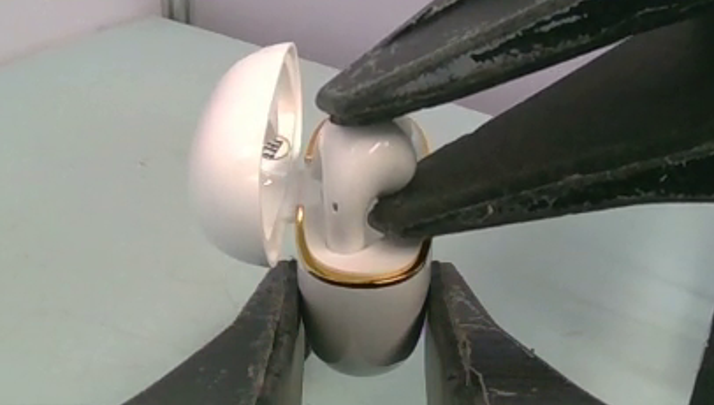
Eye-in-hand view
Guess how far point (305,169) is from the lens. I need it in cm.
12.7
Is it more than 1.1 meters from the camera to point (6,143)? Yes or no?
no
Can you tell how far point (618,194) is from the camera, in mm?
103
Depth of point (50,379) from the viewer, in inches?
16.8
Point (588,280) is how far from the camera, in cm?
54.4
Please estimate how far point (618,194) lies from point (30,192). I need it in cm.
55.9
